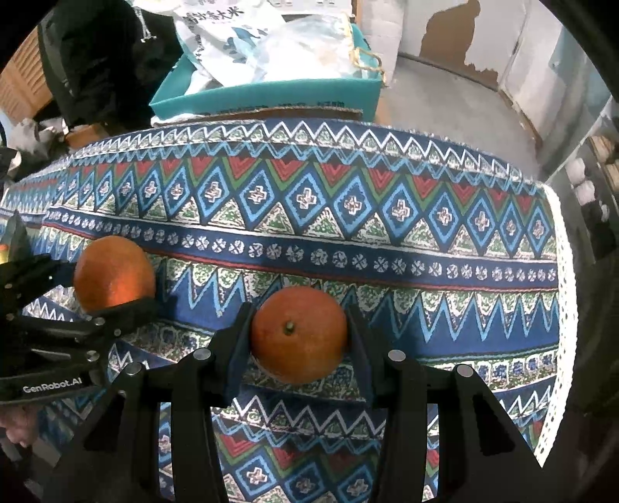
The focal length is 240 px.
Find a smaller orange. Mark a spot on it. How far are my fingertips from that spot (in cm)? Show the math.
Where the fingertips would meet: at (301, 316), depth ≈ 12.9 cm
Smaller orange: at (300, 335), depth ≈ 9.0 cm
Ahead = object depth − fingertip depth = 9.0 − 12.9 = -3.9 cm
Right of the fingertips ≈ -0.1 cm
Down from the fingertips ≈ -0.3 cm
Total distance = √(ahead² + right² + down²) = √((-3.9)² + (-0.1)² + (-0.3)²) = 3.9 cm
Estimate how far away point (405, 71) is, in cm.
86.2
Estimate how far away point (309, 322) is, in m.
0.093
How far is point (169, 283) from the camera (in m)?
0.162
